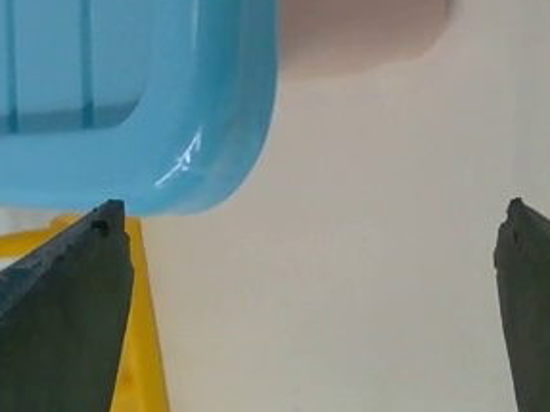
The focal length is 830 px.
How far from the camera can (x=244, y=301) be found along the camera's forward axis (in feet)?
1.36

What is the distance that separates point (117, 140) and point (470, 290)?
16.8 centimetres

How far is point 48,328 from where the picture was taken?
4.12 inches

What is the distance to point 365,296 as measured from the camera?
35.6 centimetres

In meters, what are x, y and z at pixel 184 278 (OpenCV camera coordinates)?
(-0.047, 0.037, 0.446)

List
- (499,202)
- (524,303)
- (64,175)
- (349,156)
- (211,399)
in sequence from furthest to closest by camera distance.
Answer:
1. (211,399)
2. (349,156)
3. (499,202)
4. (64,175)
5. (524,303)

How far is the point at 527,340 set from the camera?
12.6cm

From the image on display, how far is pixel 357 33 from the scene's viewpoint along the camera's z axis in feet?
0.88

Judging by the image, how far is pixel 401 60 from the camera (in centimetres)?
32.7

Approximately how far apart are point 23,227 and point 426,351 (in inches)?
12.83

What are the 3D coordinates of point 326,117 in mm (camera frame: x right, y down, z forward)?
(23, -39, 359)

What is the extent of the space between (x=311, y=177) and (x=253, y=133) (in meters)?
0.18

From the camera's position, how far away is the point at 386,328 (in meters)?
0.35

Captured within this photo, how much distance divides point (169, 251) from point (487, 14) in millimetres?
229

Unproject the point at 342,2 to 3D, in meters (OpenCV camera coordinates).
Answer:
(0.022, -0.065, 0.260)

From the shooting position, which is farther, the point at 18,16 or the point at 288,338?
the point at 288,338

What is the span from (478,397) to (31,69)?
0.20m

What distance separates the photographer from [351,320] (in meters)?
0.36

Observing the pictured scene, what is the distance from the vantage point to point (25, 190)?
23.9 cm

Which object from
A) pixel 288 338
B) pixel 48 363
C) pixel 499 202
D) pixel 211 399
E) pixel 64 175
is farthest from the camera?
pixel 211 399

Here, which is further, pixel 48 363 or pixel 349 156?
pixel 349 156

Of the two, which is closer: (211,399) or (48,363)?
(48,363)

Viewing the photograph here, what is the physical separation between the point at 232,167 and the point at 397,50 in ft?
0.39
